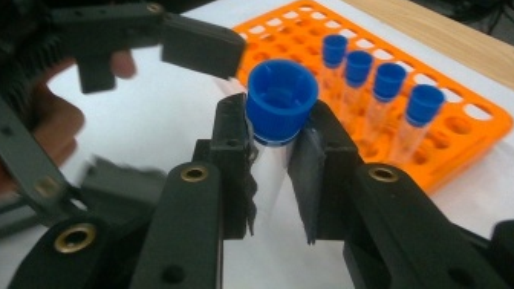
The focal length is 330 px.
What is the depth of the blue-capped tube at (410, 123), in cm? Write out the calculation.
True size ~ 1.4 cm
Opposite edges: (402, 120), (426, 131)
Size in pixels = sqrt((426 - 402)**2 + (131 - 120)**2) = 26 px
Distance = focal length * true size / size in pixels = 330 * 1.4 / 26 = 17.8 cm
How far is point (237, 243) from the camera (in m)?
0.245
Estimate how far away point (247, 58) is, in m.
0.324
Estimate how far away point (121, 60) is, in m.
0.167
